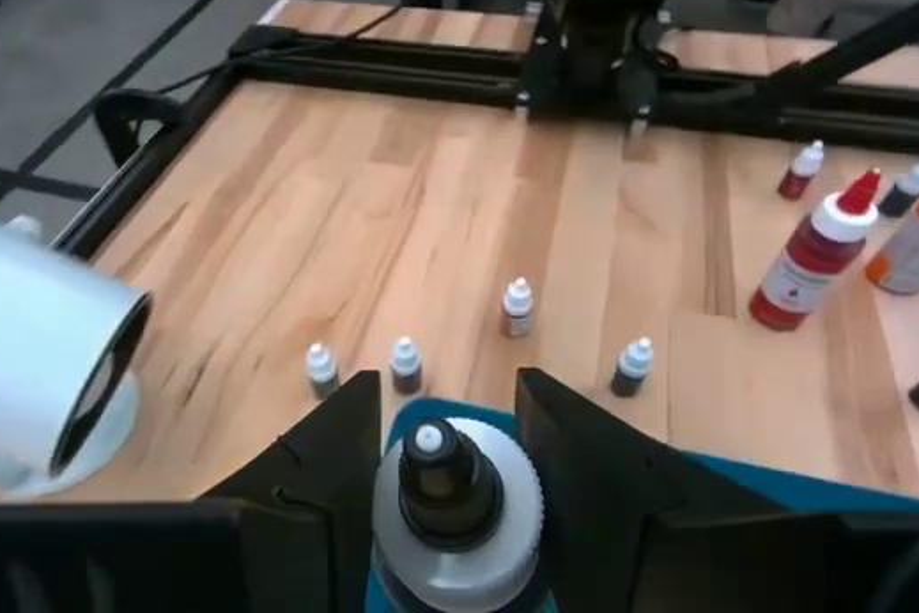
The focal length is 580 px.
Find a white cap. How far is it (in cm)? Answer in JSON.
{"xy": [517, 293], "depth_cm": 37.0}
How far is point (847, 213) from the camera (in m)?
0.317
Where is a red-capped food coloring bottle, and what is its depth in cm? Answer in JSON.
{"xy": [829, 238], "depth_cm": 32.6}
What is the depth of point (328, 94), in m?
0.610
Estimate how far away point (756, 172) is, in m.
0.488
